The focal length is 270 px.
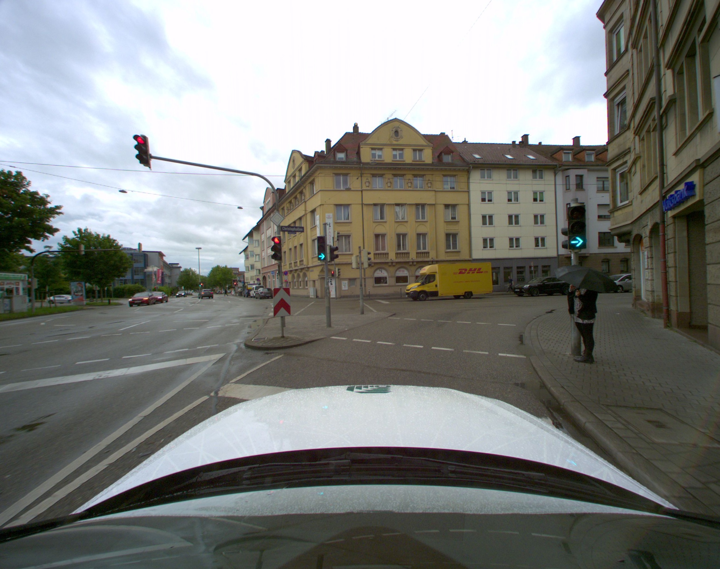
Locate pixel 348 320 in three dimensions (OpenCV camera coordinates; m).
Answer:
(-0.66, 1.46, 10.54)

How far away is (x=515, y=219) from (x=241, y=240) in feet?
196

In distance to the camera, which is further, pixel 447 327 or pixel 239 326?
pixel 239 326

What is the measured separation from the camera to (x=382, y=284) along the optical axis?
2917 cm

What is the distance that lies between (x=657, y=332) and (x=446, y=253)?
914 inches

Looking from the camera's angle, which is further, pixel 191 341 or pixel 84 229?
pixel 84 229

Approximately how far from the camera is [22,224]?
1831 cm

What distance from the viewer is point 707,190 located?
5096 millimetres

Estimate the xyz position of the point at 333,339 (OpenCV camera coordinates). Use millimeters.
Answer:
(-857, 1510, 7288)

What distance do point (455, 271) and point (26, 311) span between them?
35.4 m

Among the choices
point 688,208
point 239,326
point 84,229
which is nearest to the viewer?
point 688,208

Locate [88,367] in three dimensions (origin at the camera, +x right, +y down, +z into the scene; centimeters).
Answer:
(-539, 162, 525)

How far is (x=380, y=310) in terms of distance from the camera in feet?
46.8

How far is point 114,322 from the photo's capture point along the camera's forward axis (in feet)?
42.7

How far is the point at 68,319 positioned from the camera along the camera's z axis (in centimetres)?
1623

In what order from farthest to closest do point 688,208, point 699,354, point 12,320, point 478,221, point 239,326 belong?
point 478,221, point 12,320, point 239,326, point 688,208, point 699,354

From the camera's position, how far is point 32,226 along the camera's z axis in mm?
19403

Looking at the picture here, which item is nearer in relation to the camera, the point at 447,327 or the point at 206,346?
the point at 206,346

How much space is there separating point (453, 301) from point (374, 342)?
522 inches

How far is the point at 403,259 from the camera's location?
2872 cm

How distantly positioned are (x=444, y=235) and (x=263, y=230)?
121 feet

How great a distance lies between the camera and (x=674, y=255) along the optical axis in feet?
23.4

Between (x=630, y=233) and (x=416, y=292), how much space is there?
1212 centimetres
